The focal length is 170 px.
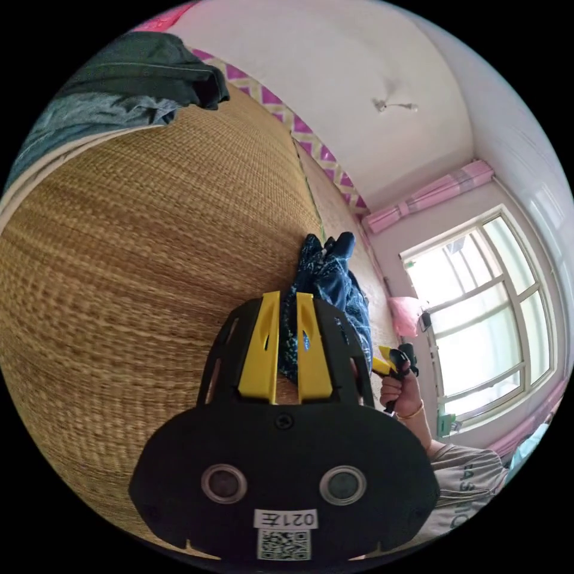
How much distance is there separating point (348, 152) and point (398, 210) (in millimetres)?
956

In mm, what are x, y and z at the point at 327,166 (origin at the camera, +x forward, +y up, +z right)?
(1518, 1391, 426)

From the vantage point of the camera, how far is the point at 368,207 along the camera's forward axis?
2.03 m

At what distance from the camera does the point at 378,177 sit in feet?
5.27

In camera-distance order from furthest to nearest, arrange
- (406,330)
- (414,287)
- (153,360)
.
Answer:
1. (414,287)
2. (406,330)
3. (153,360)

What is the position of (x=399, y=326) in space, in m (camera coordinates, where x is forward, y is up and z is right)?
(1.140, -0.261, 0.865)

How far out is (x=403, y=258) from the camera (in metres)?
1.78

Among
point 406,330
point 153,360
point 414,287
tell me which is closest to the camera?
point 153,360

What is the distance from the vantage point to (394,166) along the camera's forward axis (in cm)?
143.9

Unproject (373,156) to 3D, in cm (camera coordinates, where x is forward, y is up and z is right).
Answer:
(137.7, 153.1, 95.3)

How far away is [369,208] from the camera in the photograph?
80.69 inches

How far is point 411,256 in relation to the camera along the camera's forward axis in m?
1.73

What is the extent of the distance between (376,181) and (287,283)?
2.25m

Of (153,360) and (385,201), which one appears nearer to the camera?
(153,360)

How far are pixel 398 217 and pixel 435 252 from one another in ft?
2.13

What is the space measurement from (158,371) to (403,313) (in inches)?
58.00

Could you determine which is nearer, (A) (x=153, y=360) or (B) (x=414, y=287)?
(A) (x=153, y=360)

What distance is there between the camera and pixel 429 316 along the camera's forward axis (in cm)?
145.0

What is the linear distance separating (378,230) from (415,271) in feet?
2.34

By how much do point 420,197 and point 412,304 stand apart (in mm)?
1455

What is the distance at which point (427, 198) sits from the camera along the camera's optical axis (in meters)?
1.46

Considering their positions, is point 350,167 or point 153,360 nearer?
point 153,360

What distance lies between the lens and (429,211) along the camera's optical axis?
155.7cm
